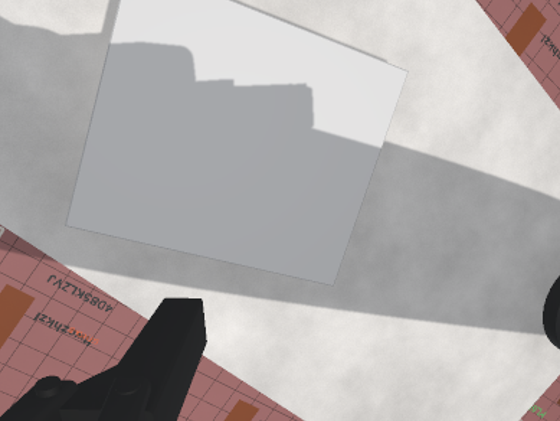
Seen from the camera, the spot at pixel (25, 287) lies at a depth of 37.2 centimetres.
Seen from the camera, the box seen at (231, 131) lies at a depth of 33.8 centimetres.
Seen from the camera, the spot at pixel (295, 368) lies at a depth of 42.7 centimetres.
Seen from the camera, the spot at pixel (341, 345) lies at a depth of 43.1 centimetres.
